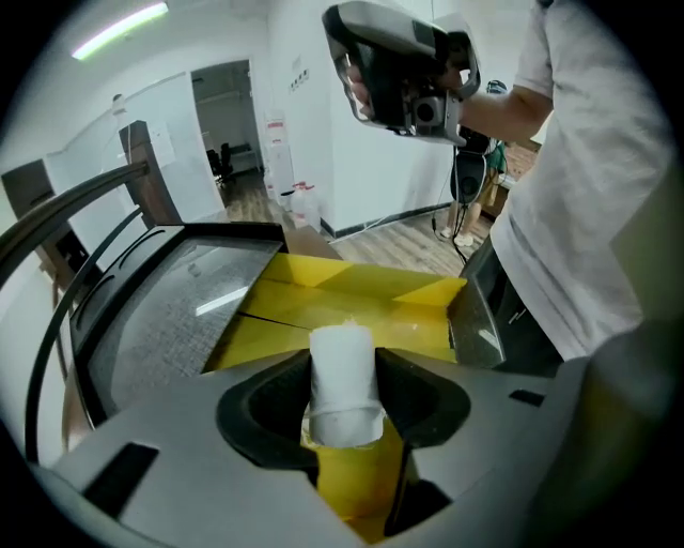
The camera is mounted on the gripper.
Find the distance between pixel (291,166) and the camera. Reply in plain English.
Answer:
Roughly 2.20 m.
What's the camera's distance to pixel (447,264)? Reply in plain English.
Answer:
About 1.49 m from the camera.
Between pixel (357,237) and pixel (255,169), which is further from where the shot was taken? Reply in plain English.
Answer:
It would be pixel (255,169).
